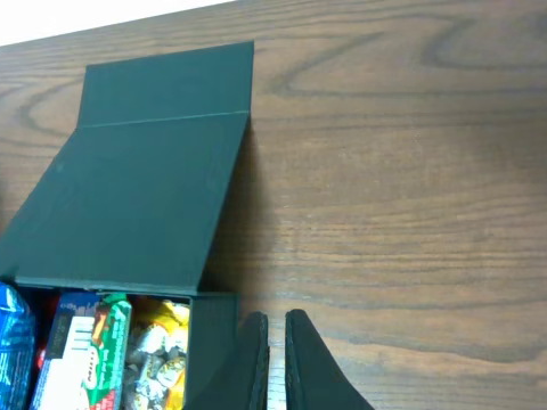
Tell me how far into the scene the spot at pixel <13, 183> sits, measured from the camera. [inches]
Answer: 16.2 in.
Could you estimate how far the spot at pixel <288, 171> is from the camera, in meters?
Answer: 0.329 m.
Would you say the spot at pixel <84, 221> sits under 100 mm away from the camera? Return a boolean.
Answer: False
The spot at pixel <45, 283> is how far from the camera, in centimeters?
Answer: 27.4 cm.
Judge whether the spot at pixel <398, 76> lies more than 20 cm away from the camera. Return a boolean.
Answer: True
